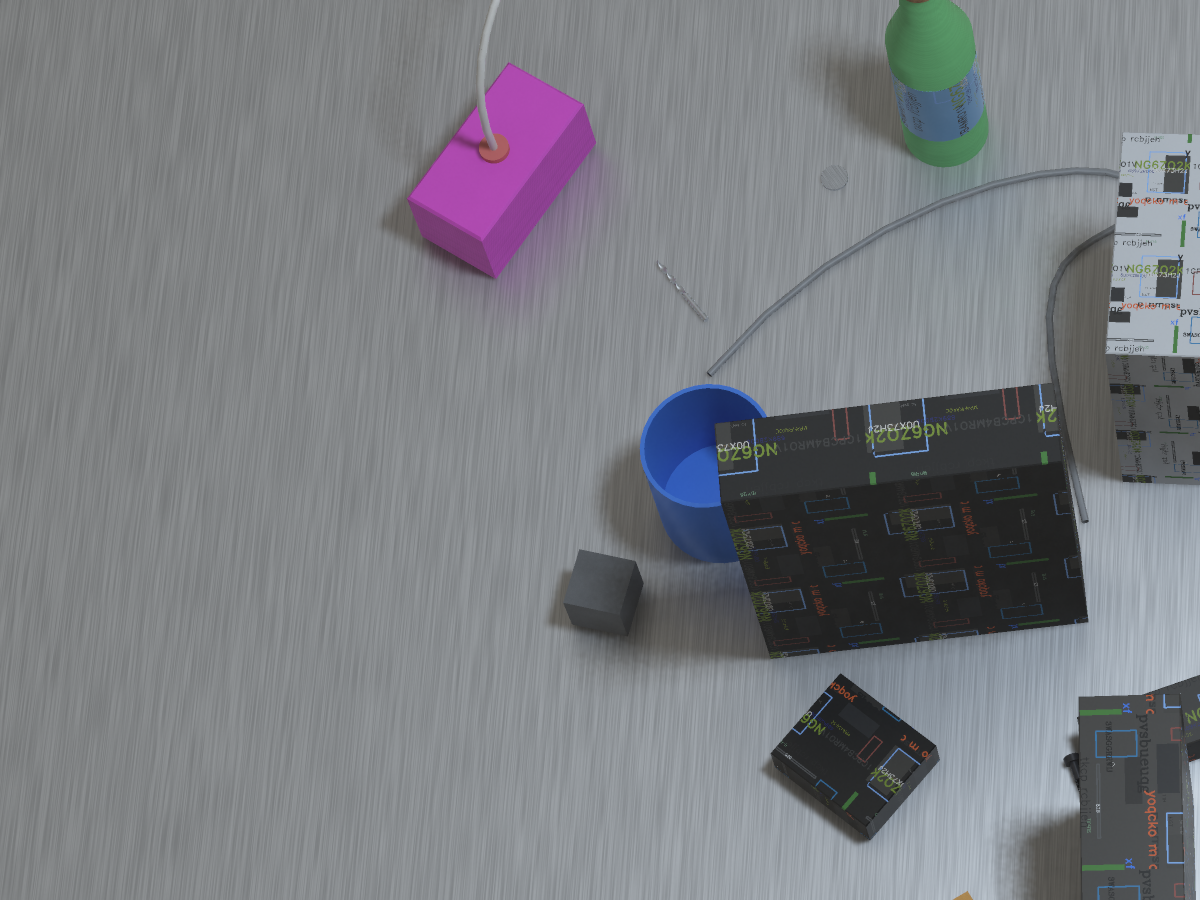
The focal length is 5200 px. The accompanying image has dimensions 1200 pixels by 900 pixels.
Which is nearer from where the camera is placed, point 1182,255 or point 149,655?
point 1182,255

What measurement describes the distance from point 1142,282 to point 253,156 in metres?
0.71

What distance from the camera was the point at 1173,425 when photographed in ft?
11.23

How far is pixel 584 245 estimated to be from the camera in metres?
3.65

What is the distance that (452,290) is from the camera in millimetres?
3654

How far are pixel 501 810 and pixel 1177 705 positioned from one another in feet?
1.65

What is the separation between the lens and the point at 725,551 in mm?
3522

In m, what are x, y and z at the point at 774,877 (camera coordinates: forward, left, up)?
(3.445, -0.116, -0.283)

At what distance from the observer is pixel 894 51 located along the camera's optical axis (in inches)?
138.27

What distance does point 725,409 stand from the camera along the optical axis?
3516 mm

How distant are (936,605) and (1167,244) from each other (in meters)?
0.29

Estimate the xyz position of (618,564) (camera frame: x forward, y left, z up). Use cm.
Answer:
(350.8, -1.2, -7.7)

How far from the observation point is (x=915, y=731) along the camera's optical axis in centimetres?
344.1

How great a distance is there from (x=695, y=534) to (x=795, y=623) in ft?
0.33

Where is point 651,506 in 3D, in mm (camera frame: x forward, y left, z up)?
(3565, -35, -39)

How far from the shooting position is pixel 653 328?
3619mm

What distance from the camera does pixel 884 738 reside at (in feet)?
11.29

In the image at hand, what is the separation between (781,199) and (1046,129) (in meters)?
0.19

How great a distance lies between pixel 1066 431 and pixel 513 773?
442 millimetres
